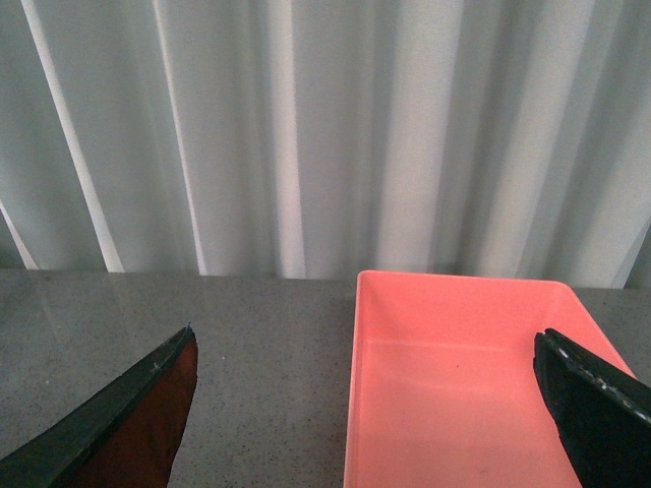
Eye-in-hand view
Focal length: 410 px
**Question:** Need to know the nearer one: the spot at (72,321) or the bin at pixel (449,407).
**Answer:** The bin at pixel (449,407)

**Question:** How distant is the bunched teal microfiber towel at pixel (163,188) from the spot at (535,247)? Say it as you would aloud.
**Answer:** Bunched teal microfiber towel not visible

